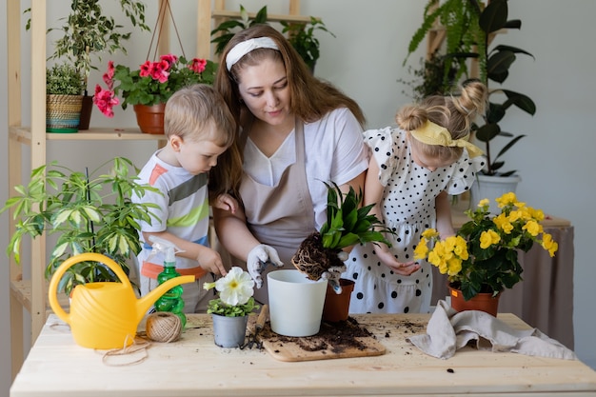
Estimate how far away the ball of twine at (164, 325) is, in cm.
152.3
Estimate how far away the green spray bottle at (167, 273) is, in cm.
161.8
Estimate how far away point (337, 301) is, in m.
1.684
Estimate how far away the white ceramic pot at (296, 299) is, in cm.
156.6
